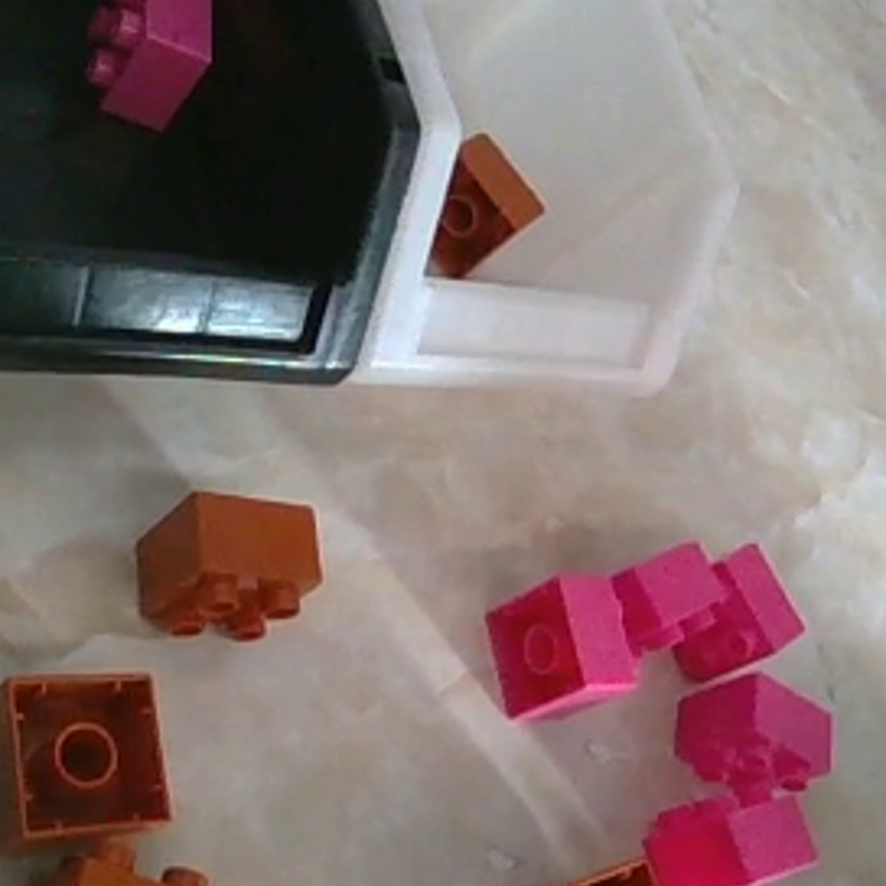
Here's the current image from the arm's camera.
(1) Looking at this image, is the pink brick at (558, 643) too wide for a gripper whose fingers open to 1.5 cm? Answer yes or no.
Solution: Yes.
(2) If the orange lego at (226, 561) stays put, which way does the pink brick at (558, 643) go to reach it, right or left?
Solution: Left.
